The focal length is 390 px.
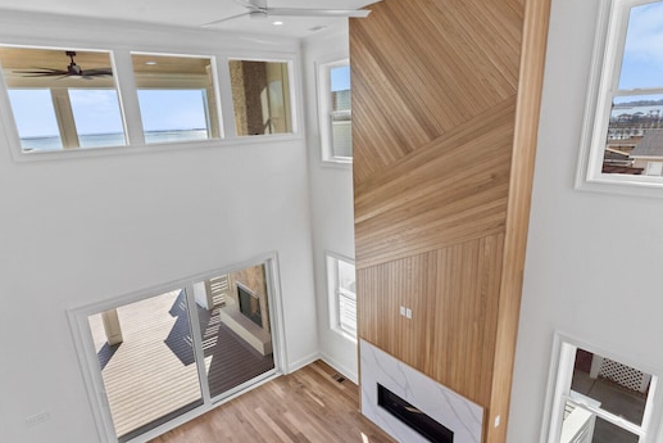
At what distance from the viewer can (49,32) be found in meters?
3.81

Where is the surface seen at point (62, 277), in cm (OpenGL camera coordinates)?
(-289, -61, -409)

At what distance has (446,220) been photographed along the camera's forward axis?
150 inches

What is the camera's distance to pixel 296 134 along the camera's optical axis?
574 centimetres

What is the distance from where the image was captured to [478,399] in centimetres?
384

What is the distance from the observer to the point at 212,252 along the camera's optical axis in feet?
17.0

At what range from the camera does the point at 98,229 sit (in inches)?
167

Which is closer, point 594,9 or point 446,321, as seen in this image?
point 594,9

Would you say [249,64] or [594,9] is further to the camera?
[249,64]

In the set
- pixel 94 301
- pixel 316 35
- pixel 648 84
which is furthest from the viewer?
pixel 316 35

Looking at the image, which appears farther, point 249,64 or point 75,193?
point 249,64

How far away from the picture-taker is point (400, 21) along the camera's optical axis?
12.6ft

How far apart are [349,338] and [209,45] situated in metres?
4.52

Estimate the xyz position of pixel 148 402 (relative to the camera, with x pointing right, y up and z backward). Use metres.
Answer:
(-2.55, -2.51, -5.27)

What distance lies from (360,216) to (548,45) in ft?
8.08

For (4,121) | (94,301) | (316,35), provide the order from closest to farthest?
(4,121)
(94,301)
(316,35)

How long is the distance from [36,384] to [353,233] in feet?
13.3

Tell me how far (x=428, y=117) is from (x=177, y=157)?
9.70 feet

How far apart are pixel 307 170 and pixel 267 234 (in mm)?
1152

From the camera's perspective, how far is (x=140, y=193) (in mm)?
4506

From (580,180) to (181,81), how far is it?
4.45 meters

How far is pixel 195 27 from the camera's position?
4.56 m

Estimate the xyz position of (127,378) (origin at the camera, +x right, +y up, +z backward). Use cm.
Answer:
(-285, -219, -530)
